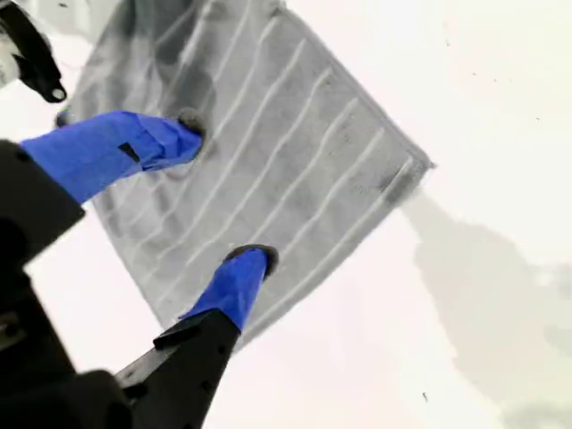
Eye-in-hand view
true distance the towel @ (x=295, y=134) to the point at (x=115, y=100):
202 millimetres
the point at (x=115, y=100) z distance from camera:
376 millimetres
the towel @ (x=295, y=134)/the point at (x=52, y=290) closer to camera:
The towel @ (x=295, y=134)
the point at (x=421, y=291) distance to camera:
239 millimetres
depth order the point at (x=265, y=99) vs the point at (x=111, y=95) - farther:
The point at (x=111, y=95)
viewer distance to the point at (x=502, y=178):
204 millimetres
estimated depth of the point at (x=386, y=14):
224 millimetres
